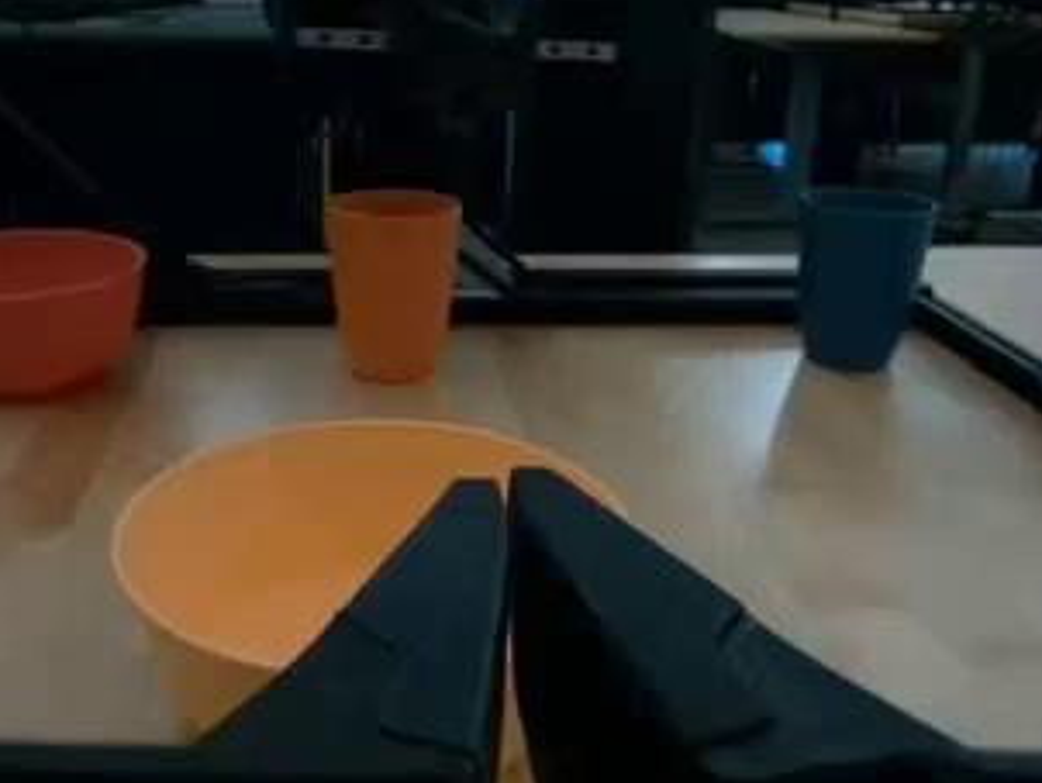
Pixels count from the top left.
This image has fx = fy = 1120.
Tell me how long the orange cup @ (391, 229) is, end to end.
4.7 inches

Quick one: is the orange cup @ (391, 229) under 5 inches wide? Return a boolean.
true

For my lab report, what is the width of the blue cup @ (867, 229)?
2.8 inches

How much distance separates the camera from the blue cup @ (867, 229)?
26.3 inches

What depth would a depth sensor at the camera report for the orange cup @ (391, 229)?
24.6 inches

Tell me how long the blue cup @ (867, 229) is, end to end.
4.5 inches

